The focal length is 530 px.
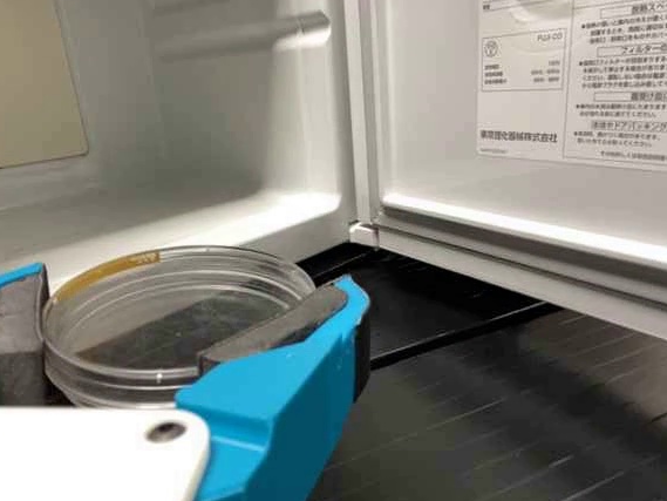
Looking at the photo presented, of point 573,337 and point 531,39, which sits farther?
point 573,337

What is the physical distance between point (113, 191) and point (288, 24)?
0.269 meters

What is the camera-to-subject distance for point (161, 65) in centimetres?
56.2

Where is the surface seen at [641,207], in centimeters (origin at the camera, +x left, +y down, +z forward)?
(-14.3, -2.0, 24.5)

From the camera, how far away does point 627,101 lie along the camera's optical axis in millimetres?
237

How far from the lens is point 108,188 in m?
0.567

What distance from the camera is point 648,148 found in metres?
0.236

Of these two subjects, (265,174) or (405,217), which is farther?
(265,174)

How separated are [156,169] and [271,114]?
19.8 centimetres

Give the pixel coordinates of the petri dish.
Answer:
(161, 307)

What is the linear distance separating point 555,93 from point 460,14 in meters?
0.077

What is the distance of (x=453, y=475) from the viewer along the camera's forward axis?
239 mm

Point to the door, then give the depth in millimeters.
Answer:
(530, 197), 295 millimeters

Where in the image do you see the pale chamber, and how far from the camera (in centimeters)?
(203, 139), 55.3 centimeters

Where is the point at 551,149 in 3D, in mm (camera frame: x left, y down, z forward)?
(-115, -53, 276)

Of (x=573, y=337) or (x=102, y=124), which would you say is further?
(x=102, y=124)

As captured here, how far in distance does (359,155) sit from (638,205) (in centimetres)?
21.5

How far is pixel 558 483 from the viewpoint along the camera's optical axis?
9.00 inches

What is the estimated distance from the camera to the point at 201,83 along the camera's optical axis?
530 mm

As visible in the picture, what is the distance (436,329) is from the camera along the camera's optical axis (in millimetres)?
369
